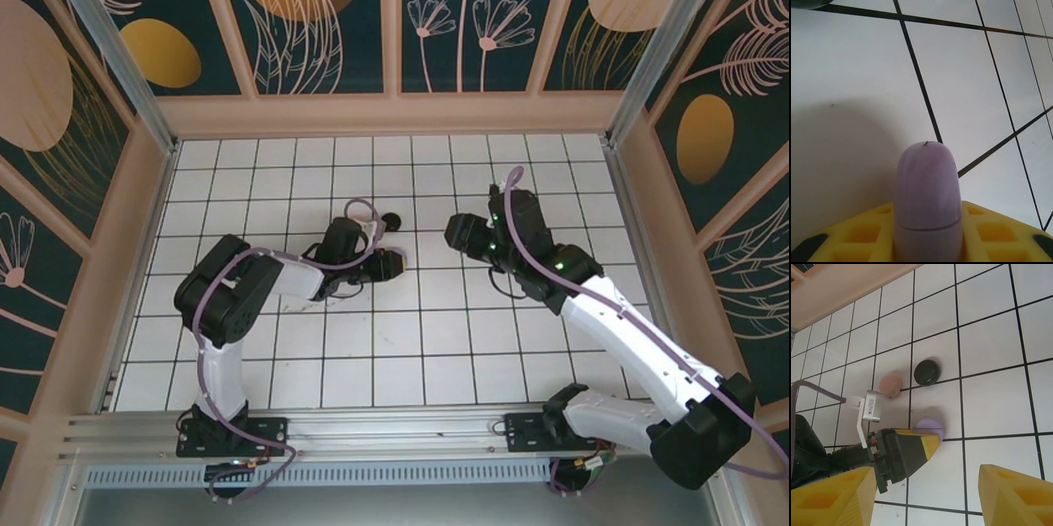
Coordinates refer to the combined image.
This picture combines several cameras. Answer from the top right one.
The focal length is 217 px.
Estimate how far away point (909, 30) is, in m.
0.127
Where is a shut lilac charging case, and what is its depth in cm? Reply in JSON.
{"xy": [928, 197], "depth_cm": 5.9}
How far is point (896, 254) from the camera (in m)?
0.060
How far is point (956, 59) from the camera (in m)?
0.155
